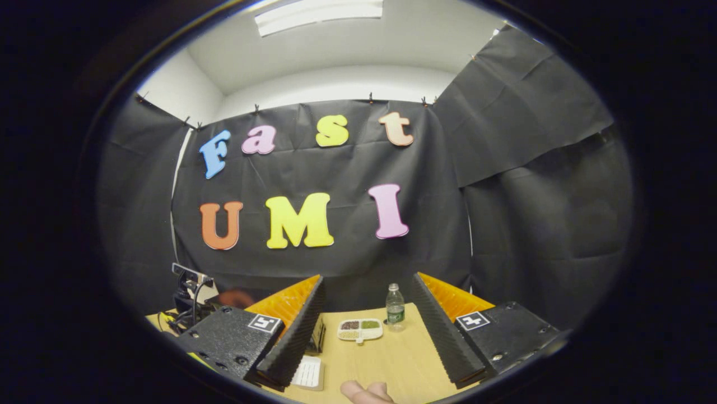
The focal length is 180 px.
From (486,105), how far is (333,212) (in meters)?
0.991

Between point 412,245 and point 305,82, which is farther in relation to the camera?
point 305,82

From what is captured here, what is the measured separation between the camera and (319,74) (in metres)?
1.174

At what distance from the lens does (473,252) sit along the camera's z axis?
32.58 inches

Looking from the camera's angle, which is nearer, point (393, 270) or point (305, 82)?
point (393, 270)

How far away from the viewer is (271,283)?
30.21 inches

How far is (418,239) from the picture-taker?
34.99 inches

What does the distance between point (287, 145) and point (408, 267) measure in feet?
3.360

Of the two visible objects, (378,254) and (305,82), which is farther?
(305,82)

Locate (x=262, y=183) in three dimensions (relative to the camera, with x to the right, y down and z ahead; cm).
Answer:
(-54.3, -14.0, 90.4)

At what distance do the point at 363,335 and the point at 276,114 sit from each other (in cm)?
141.1

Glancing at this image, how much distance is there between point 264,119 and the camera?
37.76 inches

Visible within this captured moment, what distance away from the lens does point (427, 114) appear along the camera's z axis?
1013 millimetres

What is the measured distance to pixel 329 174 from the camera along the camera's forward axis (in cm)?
94.5

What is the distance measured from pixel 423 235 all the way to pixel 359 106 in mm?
991

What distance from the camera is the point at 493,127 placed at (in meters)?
0.571

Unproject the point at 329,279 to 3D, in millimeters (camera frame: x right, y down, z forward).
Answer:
(-152, 416, 831)

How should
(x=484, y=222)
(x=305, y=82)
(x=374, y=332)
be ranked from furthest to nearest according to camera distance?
(x=305, y=82)
(x=484, y=222)
(x=374, y=332)

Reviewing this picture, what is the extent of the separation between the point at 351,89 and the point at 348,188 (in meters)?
0.914

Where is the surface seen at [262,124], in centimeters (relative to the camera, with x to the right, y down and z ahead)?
(-64.1, -60.7, 95.0)

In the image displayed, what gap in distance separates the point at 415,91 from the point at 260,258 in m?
1.686

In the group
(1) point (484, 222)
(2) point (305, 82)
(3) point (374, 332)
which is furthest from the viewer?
(2) point (305, 82)

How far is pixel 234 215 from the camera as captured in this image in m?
0.822
